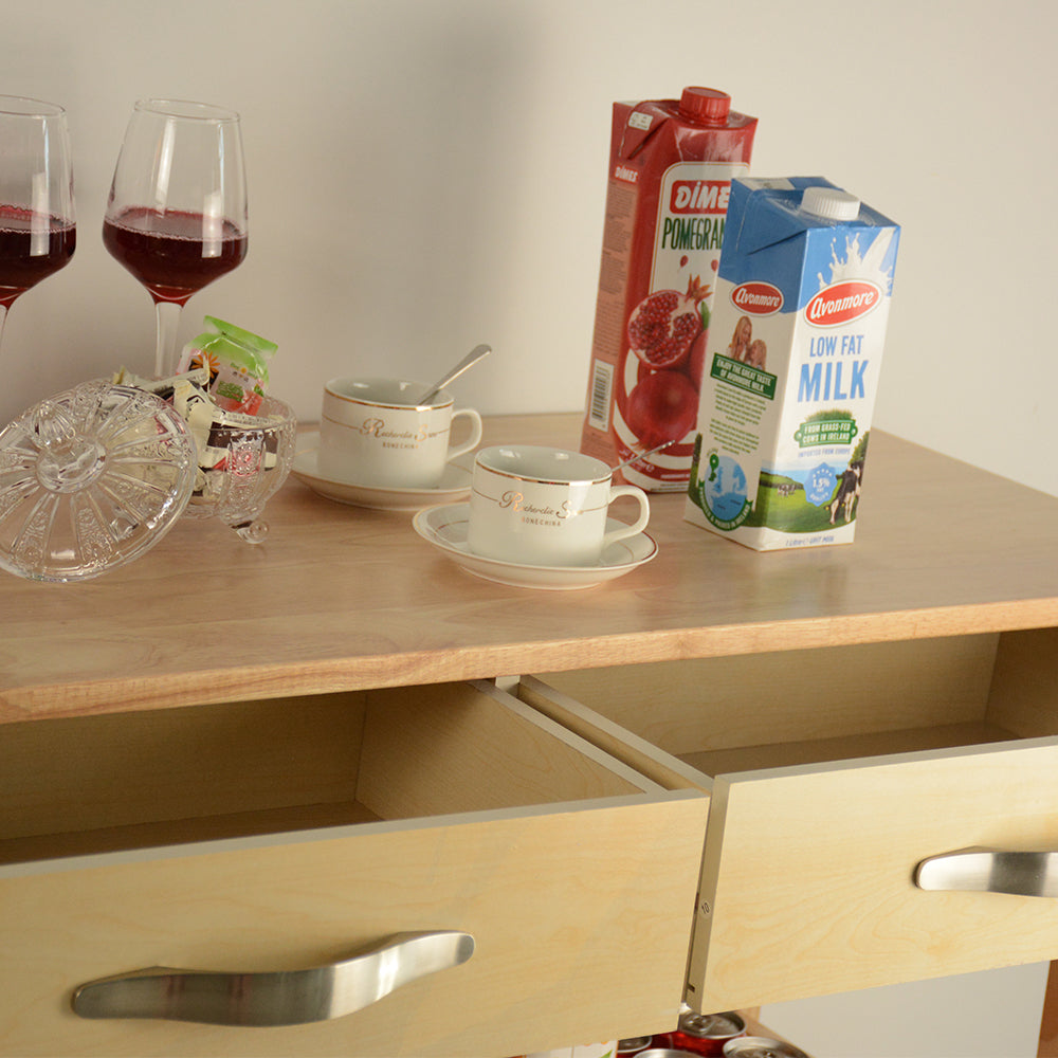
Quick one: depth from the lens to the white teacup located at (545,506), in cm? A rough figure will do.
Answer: 116
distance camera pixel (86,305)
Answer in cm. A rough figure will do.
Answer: 137
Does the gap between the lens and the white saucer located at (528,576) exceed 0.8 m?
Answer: Yes
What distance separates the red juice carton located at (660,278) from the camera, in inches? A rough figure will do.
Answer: 53
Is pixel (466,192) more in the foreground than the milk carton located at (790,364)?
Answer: No
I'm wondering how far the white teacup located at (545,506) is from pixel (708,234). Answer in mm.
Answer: 261
